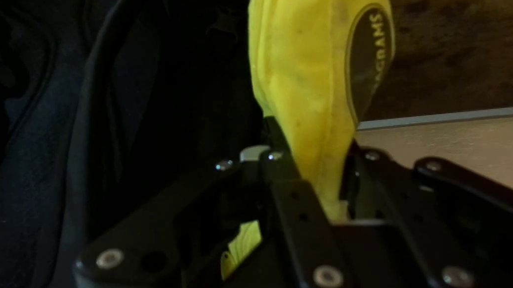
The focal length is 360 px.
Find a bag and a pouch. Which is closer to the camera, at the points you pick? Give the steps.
Bag: pixel (38, 142), depth ~ 30.5 cm
Pouch: pixel (306, 43), depth ~ 12.8 cm
Compare the depths: 12.8 < 30.5
Closer: pouch
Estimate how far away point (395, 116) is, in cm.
39.6
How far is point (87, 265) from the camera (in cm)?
7.8
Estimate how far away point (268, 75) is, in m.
0.136
